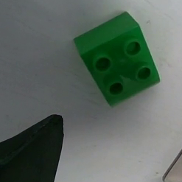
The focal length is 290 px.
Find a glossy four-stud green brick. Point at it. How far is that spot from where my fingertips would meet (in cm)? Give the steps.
Where the fingertips would meet: at (122, 122), depth ≈ 14.9 cm
Glossy four-stud green brick: at (118, 66), depth ≈ 14.4 cm
Forward = object depth - fingertip depth = 14.4 - 14.9 = -0.5 cm
Right of the fingertips ≈ -0.2 cm
Down from the fingertips ≈ -2.8 cm
Distance = sqrt(forward^2 + right^2 + down^2) = sqrt((-0.5)^2 + (-0.2)^2 + (-2.8)^2) = 2.9 cm
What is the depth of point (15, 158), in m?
0.09
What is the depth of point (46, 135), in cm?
12.3
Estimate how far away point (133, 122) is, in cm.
19.5
